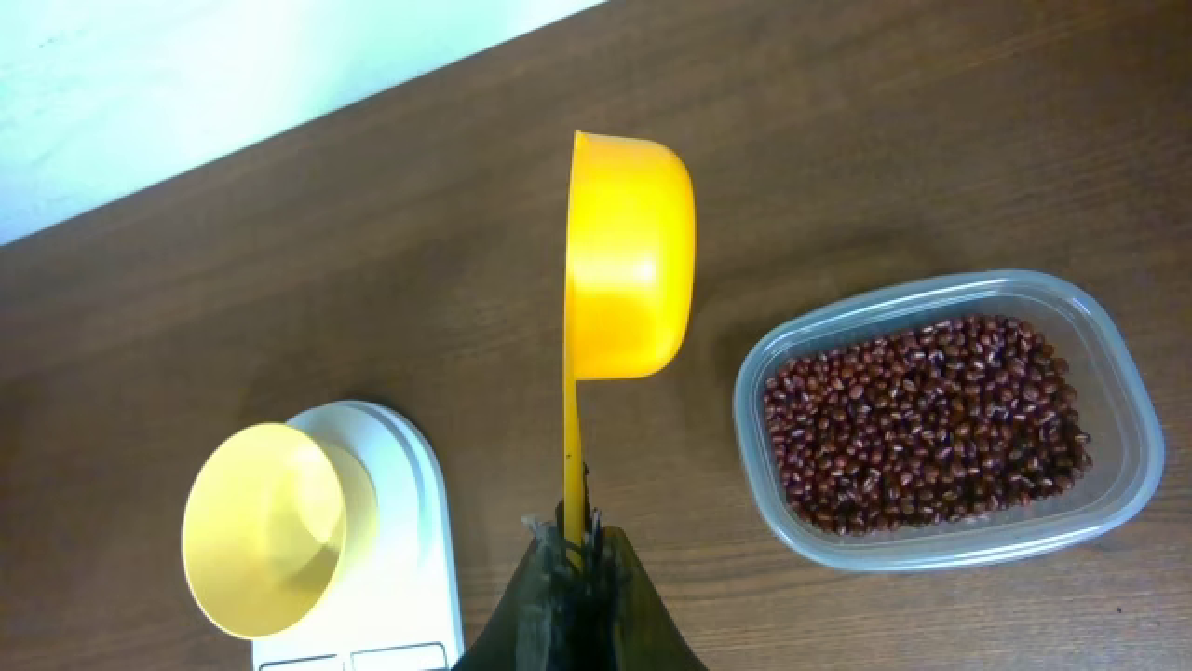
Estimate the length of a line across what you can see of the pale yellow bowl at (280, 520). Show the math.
True size ~ 10.9 cm
Opposite edges: (207, 461), (331, 590)
Apparent size = sqrt((331 - 207)**2 + (590 - 461)**2) = 179 px
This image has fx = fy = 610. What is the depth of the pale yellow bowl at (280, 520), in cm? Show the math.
Distance = focal length * true size / apparent size = 610 * 10.9 / 179 = 37.1 cm
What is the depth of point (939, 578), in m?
0.311
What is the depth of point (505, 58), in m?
0.472
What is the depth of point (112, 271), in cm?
56.3
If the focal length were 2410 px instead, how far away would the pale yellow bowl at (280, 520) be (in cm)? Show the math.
Distance = focal length * true size / apparent size = 2410 * 10.9 / 179 = 146.8 cm
